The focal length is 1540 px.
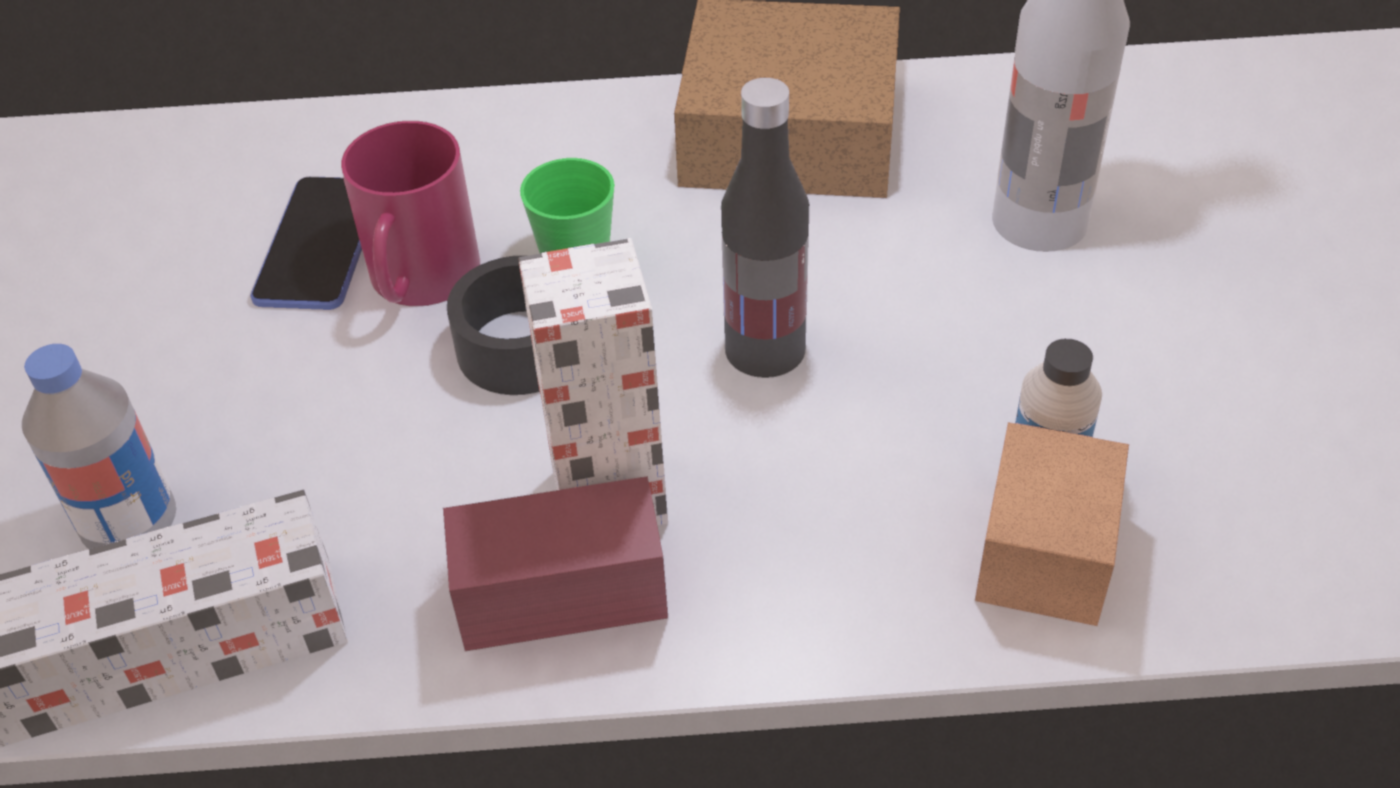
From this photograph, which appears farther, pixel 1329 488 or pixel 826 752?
pixel 826 752

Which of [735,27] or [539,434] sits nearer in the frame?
[539,434]

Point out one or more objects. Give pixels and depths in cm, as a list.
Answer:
- mug (412, 223): 111.7 cm
- cup (568, 198): 118.9 cm

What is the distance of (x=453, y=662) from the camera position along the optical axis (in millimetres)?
959

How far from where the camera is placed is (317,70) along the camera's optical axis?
8.924 feet

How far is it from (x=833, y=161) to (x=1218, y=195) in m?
0.312

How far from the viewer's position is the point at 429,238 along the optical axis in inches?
44.56

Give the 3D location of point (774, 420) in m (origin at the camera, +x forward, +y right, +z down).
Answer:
(1.087, 0.053, 0.019)

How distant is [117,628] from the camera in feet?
2.939

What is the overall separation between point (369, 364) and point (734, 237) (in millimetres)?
301

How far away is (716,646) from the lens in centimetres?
96.1

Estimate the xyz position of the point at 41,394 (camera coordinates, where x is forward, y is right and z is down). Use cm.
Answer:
(93.8, -40.2, 0.0)

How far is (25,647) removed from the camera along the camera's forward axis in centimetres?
88.9

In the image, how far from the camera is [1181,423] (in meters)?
1.073

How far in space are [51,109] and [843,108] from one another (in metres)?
1.937

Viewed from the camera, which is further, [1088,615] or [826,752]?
[826,752]

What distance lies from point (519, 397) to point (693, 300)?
159 mm

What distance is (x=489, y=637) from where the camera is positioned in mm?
958
